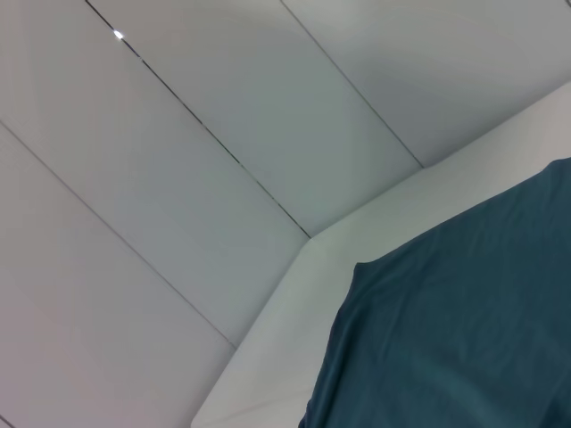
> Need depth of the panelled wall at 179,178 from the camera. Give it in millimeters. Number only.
1301
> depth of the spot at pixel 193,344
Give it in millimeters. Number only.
1163
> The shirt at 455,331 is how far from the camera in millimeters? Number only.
607
